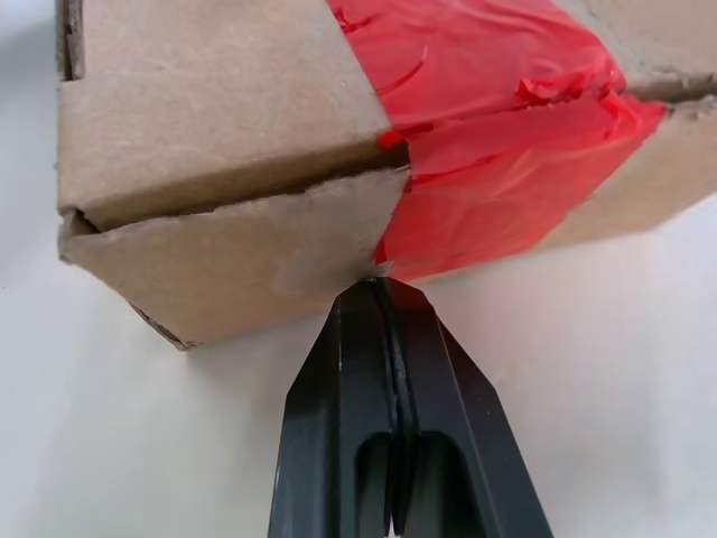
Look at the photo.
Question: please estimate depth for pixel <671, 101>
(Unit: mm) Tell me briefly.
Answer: From the viewpoint of this photo, pixel <671, 101> is 73 millimetres away.

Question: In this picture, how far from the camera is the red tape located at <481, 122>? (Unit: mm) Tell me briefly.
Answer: In camera coordinates, the red tape located at <481, 122> has a depth of 62 millimetres.

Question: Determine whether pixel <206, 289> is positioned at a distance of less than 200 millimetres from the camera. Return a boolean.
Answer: true

